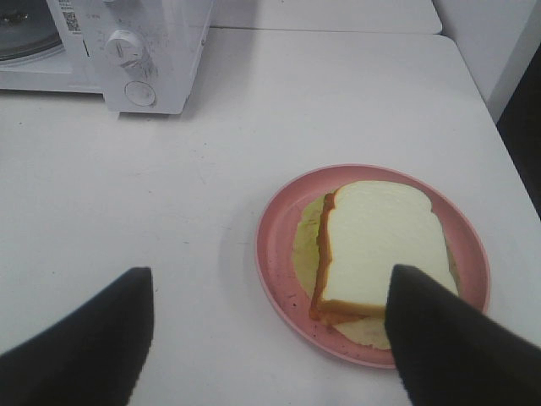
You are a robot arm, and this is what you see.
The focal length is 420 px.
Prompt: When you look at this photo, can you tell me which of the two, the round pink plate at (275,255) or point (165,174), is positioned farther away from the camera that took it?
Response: Point (165,174)

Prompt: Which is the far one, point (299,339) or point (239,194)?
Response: Point (239,194)

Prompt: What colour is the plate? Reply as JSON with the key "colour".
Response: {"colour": "pink"}

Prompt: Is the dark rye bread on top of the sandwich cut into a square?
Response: The bread on top is not dark rye; it is pale white bread with a light brown crust.

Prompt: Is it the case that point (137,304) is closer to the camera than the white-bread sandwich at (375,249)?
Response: Yes

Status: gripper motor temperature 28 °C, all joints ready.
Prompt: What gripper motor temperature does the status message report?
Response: The gripper motor temperature is 28 °C.

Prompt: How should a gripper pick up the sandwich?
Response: Gently, by opposite sides, without squashing it.

